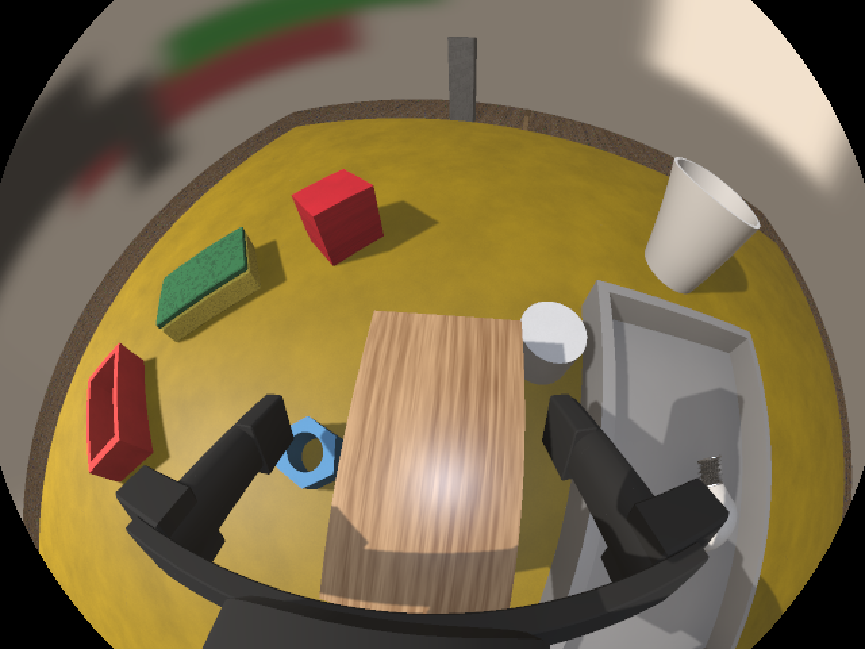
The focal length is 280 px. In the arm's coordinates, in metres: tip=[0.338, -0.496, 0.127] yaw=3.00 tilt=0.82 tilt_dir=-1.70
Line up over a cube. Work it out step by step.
Cube: at (339, 215)
Where the gripper would land, going straight down: (421, 441)
Error right in the image ~ -0.056 m
Error up in the image ~ 0.137 m
Image right, in the arm's axes = (cos(yaw), sin(yaw)) = (cos(3.00), sin(3.00)) = (-0.990, 0.141)
Image up, in the arm's axes = (-sin(yaw), cos(yaw)) = (-0.141, -0.990)
Move = error right * image right + error up * image up = -0.056 * (-0.990, 0.141) + 0.137 * (-0.141, -0.990) = (0.036, -0.144) m
Goal = tip + move = (0.338, -0.496) + (0.036, -0.144) = (0.374, -0.640) m
Length of the move = sqrt(0.036**2 + (-0.144)**2) = 0.148 m
Lined up before the move (within 0.02 m)? 0.148 >= 0.02, so no
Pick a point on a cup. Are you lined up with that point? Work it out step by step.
Cup: at (696, 227)
Where the gripper would land, going straight down: (421, 441)
Error right in the image ~ 0.196 m
Error up in the image ~ 0.104 m
Image right, in the arm's axes = (cos(yaw), sin(yaw)) = (cos(3.00), sin(3.00)) = (-0.990, 0.141)
Image up, in the arm's axes = (-sin(yaw), cos(yaw)) = (-0.141, -0.990)
Move = error right * image right + error up * image up = 0.196 * (-0.990, 0.141) + 0.104 * (-0.141, -0.990) = (-0.209, -0.075) m
Goal = tip + move = (0.338, -0.496) + (-0.209, -0.075) = (0.129, -0.571) m
Length of the move = sqrt((-0.209)**2 + (-0.075)**2) = 0.222 m
Lined up (within 0.02 m)? 0.222 >= 0.02, so no
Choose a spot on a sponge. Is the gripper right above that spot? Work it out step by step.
Sponge: at (208, 284)
Where the gripper would land, going straight down: (421, 441)
Error right in the image ~ -0.163 m
Error up in the image ~ 0.094 m
Image right, in the arm's axes = (cos(yaw), sin(yaw)) = (cos(3.00), sin(3.00)) = (-0.990, 0.141)
Image up, in the arm's axes = (-sin(yaw), cos(yaw)) = (-0.141, -0.990)
Move = error right * image right + error up * image up = -0.163 * (-0.990, 0.141) + 0.094 * (-0.141, -0.990) = (0.148, -0.116) m
Goal = tip + move = (0.338, -0.496) + (0.148, -0.116) = (0.486, -0.612) m
Length of the move = sqrt(0.148**2 + (-0.116)**2) = 0.188 m
Lined up (within 0.02 m)? 0.188 >= 0.02, so no
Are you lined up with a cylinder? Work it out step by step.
Cylinder: at (550, 341)
Where the gripper would land, going straight down: (421, 441)
Error right in the image ~ 0.066 m
Error up in the image ~ 0.041 m
Image right, in the arm's axes = (cos(yaw), sin(yaw)) = (cos(3.00), sin(3.00)) = (-0.990, 0.141)
Image up, in the arm's axes = (-sin(yaw), cos(yaw)) = (-0.141, -0.990)
Move = error right * image right + error up * image up = 0.066 * (-0.990, 0.141) + 0.041 * (-0.141, -0.990) = (-0.071, -0.031) m
Goal = tip + move = (0.338, -0.496) + (-0.071, -0.031) = (0.267, -0.527) m
Length of the move = sqrt((-0.071)**2 + (-0.031)**2) = 0.077 m
Lined up (within 0.02 m)? 0.077 >= 0.02, so no
